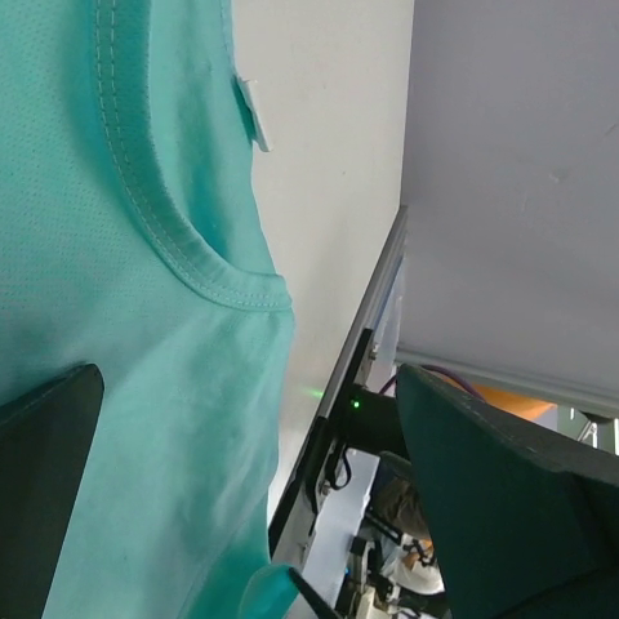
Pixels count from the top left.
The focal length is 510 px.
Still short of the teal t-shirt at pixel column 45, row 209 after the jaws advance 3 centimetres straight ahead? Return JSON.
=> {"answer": false}
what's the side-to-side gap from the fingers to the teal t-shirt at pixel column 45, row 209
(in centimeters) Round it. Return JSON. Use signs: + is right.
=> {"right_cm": -4}
